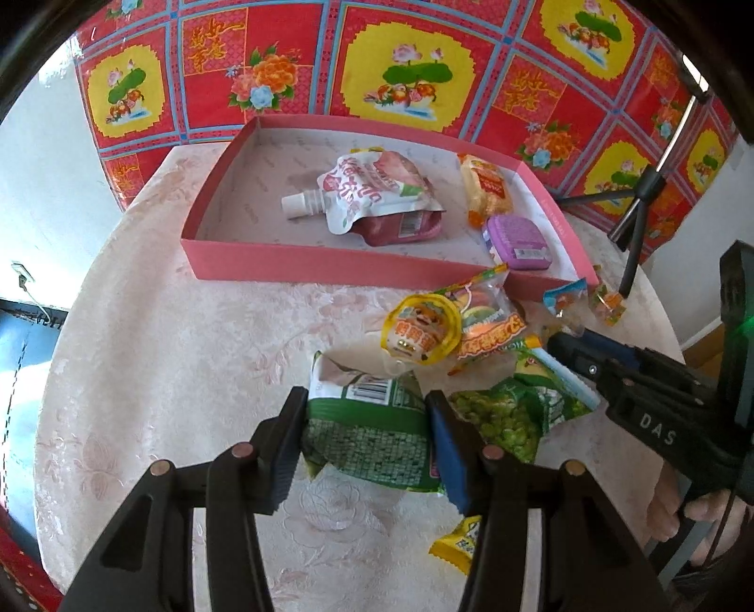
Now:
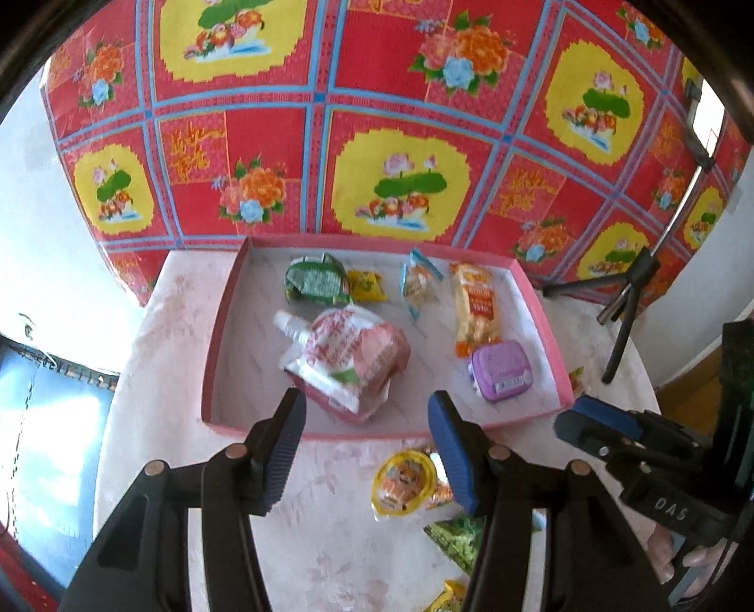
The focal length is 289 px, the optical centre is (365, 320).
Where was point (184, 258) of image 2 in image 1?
[188, 148]
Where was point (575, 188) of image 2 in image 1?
[576, 96]
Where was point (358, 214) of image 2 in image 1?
[366, 99]
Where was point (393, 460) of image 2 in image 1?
[408, 302]
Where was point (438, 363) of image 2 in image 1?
[452, 229]
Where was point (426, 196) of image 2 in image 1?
[433, 85]
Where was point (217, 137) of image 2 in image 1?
[236, 29]
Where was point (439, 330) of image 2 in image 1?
[450, 204]
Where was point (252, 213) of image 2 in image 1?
[262, 99]
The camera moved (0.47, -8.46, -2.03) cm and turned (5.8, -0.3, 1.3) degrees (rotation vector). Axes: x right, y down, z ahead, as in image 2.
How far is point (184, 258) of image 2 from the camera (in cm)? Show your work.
Same point in image 1: (188, 148)
Lens distortion: too large to triangulate
Estimated depth ≈ 25.3 cm
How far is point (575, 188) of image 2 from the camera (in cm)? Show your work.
Same point in image 1: (576, 96)
Lens distortion: too large to triangulate
Estimated depth ≈ 20.1 cm
